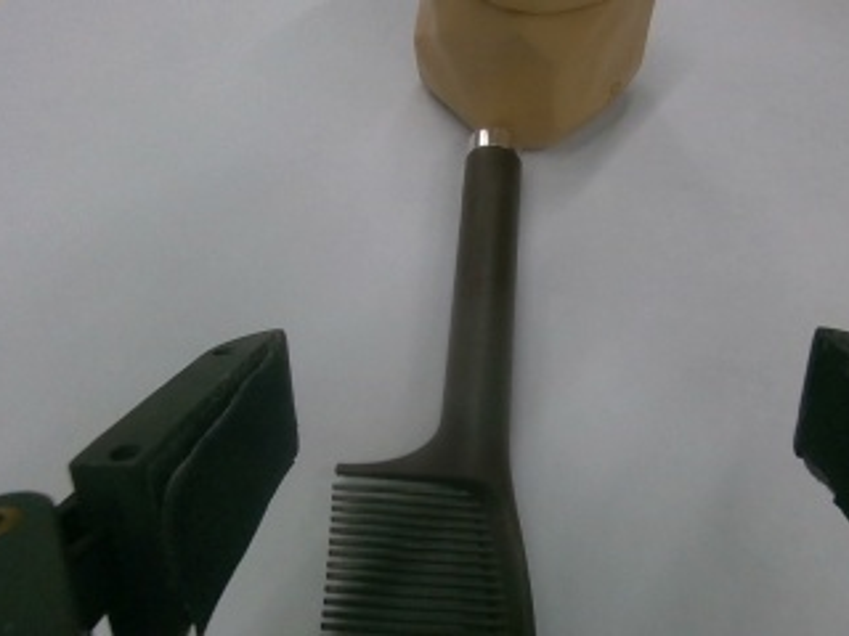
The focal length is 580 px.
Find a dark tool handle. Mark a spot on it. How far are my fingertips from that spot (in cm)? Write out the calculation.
Where the fingertips would meet: pixel (535, 356), depth ~ 11.4 cm
Dark tool handle: pixel (470, 435), depth ~ 14.9 cm
Ahead = object depth - fingertip depth = 14.9 - 11.4 = 3.5 cm
Right of the fingertips ~ -1.4 cm
Down from the fingertips ~ 2.3 cm
Total distance = sqrt(ahead**2 + right**2 + down**2) = sqrt(3.5**2 + (-1.4)**2 + 2.3**2) = 4.4 cm
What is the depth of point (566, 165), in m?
0.21
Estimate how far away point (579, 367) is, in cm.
17.6
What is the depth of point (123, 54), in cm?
21.4
